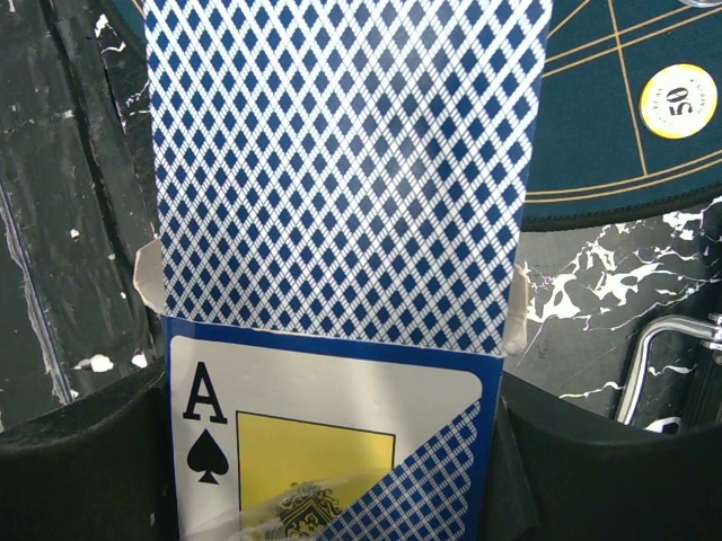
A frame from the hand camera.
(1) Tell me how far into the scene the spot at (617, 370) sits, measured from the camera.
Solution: around 12.4 inches
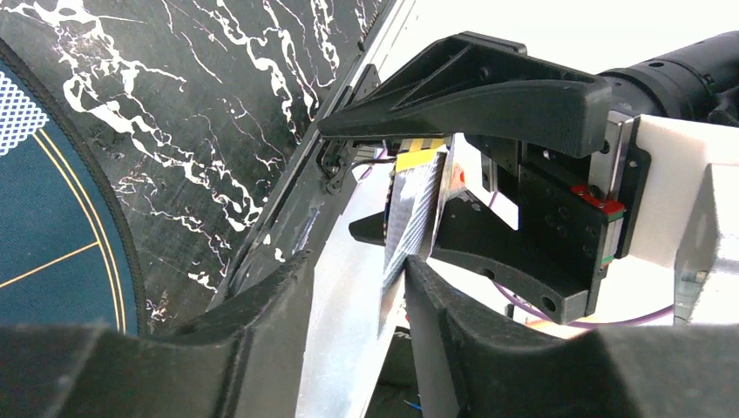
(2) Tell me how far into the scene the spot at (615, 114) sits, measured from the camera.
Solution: around 5.0 inches
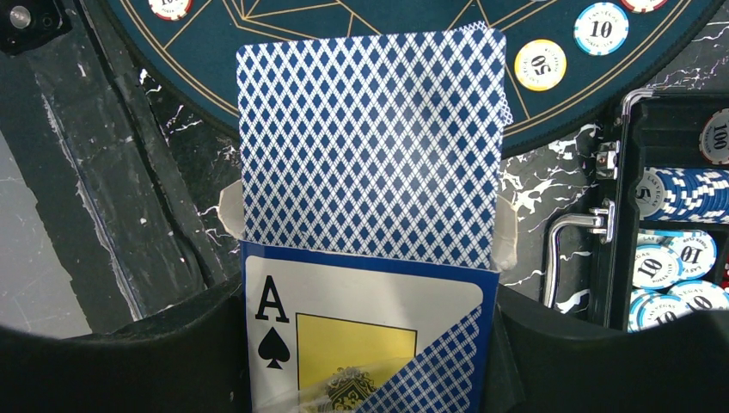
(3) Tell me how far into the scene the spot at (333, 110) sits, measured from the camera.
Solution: around 3.3 inches
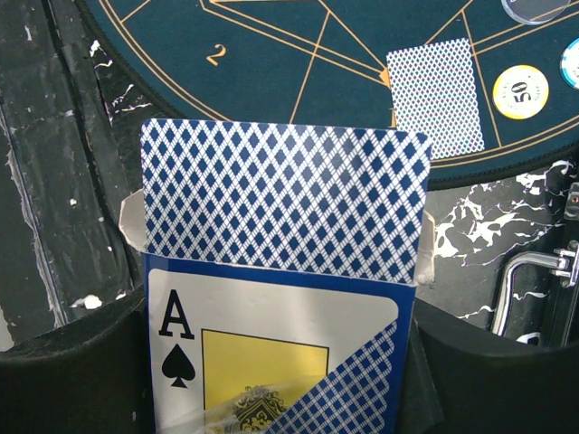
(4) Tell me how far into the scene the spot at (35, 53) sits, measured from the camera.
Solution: around 13.1 inches
